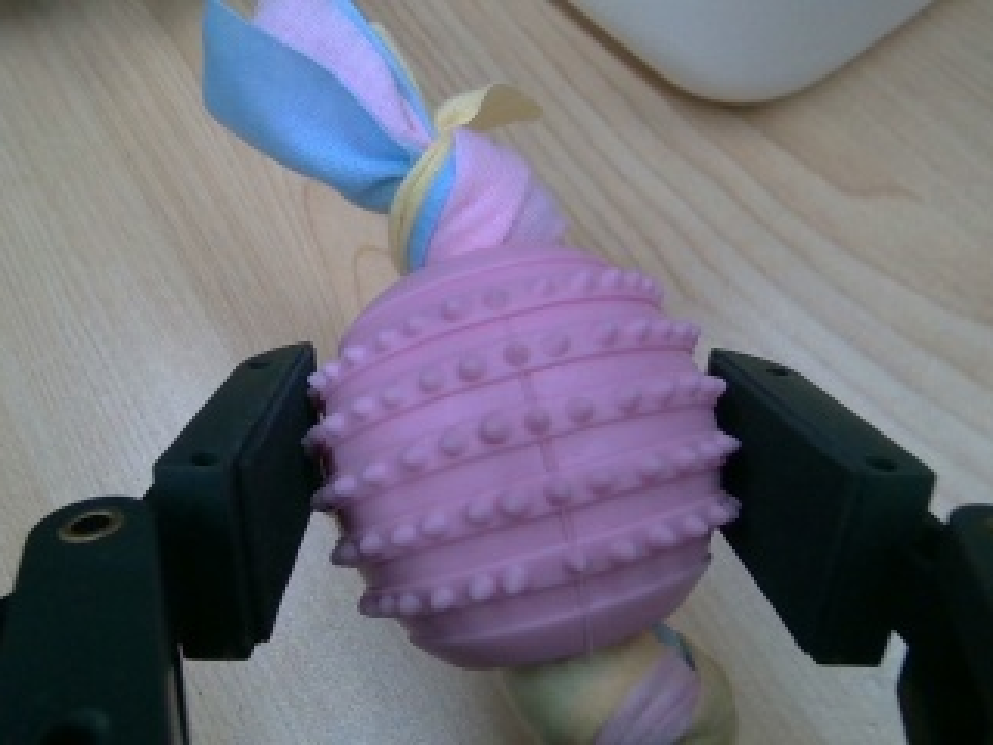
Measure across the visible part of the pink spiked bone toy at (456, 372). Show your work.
Actual span: about 4.5 cm
Opposite edges: (323, 409), (661, 316)
Span in the image = sqrt((661 - 323)^2 + (409 - 316)^2) = 351 px
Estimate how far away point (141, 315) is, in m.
0.194
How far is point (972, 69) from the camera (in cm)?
19.0
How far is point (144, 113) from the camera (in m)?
0.220
